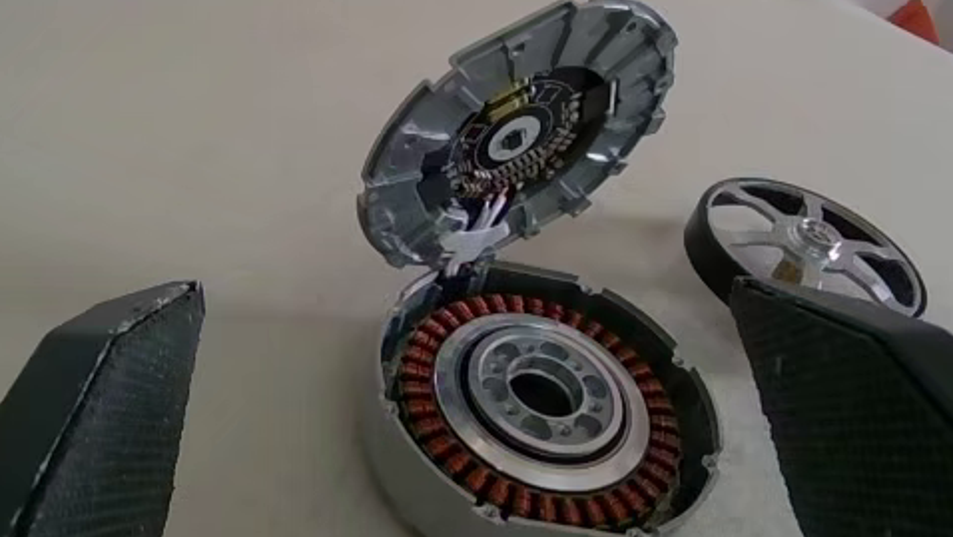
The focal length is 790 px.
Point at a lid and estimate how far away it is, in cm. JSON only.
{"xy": [497, 148], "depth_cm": 19.4}
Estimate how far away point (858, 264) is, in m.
0.279
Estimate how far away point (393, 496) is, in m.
0.193
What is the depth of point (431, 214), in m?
0.201
